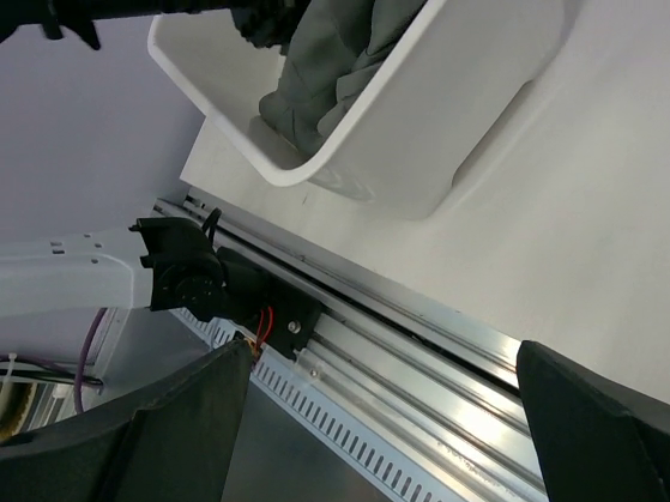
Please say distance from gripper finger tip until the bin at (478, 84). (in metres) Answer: around 0.287 metres
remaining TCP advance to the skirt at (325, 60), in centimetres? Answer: around 25.7 centimetres
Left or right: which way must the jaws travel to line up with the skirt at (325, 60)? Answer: left
